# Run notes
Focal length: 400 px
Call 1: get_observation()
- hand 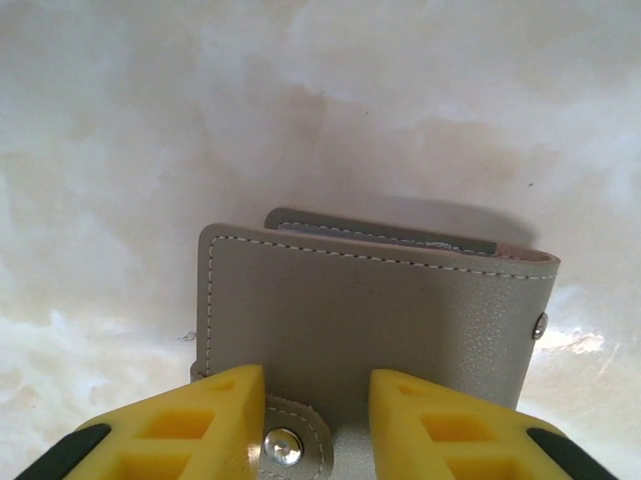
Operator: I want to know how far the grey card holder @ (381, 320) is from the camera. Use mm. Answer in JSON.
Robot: {"value_mm": 86}
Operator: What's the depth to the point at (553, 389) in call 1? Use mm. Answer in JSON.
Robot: {"value_mm": 106}
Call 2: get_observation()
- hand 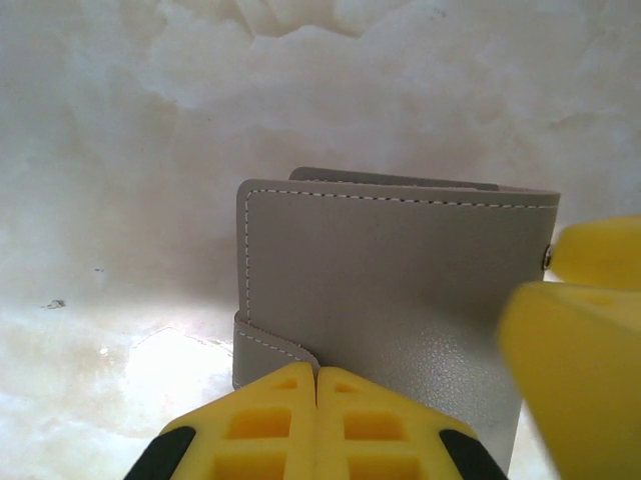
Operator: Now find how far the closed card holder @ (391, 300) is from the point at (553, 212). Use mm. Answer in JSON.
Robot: {"value_mm": 42}
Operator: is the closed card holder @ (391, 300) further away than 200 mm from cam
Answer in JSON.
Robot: {"value": false}
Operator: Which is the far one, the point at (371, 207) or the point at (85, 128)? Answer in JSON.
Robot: {"value": "point at (85, 128)"}
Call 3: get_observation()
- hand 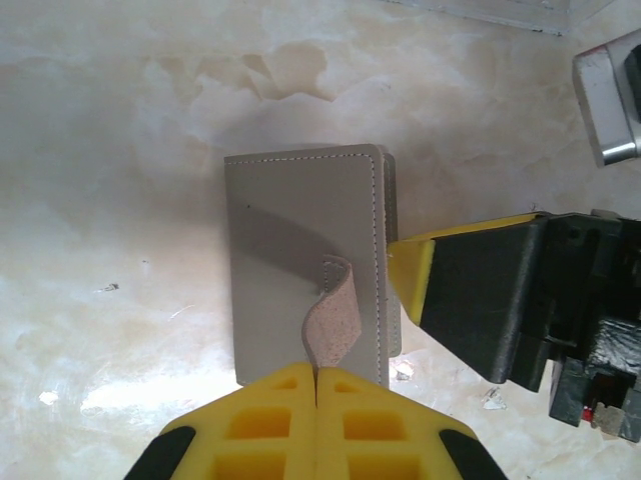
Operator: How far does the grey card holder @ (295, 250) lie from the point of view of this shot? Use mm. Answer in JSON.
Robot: {"value_mm": 154}
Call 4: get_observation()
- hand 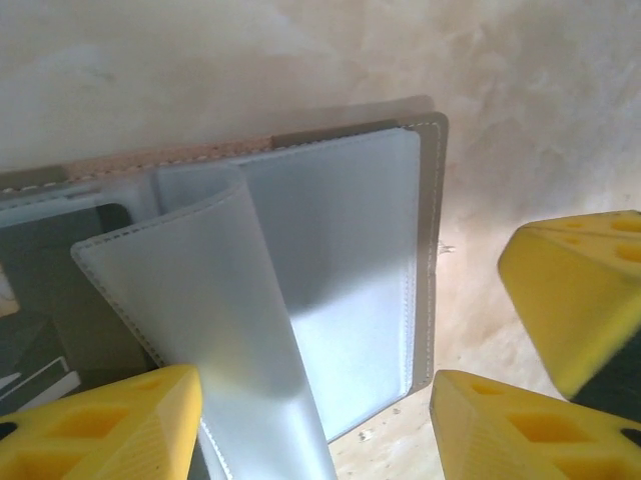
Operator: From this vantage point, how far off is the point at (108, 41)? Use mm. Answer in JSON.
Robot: {"value_mm": 75}
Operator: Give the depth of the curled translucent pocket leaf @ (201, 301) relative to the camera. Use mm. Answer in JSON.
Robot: {"value_mm": 87}
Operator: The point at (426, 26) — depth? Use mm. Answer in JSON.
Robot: {"value_mm": 113}
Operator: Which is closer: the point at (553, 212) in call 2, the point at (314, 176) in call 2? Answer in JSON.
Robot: {"value": "point at (553, 212) in call 2"}
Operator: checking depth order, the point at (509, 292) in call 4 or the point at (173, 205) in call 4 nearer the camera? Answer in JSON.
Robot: {"value": "point at (173, 205) in call 4"}
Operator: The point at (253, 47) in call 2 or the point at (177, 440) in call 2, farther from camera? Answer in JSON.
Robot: {"value": "point at (253, 47) in call 2"}
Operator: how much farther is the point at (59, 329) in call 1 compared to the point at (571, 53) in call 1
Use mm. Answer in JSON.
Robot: {"value_mm": 36}
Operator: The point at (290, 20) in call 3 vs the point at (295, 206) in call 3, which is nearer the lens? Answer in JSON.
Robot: {"value": "point at (295, 206) in call 3"}
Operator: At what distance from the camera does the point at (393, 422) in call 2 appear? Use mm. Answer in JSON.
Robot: {"value_mm": 70}
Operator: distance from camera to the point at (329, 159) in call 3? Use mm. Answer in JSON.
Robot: {"value_mm": 142}
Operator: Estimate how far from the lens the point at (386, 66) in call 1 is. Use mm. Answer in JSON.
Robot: {"value_mm": 92}
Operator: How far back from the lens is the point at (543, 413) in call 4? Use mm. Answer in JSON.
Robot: {"value_mm": 70}
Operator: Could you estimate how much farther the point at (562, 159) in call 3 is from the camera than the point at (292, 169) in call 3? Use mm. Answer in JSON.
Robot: {"value_mm": 82}
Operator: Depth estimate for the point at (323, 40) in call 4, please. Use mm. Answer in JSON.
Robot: {"value_mm": 97}
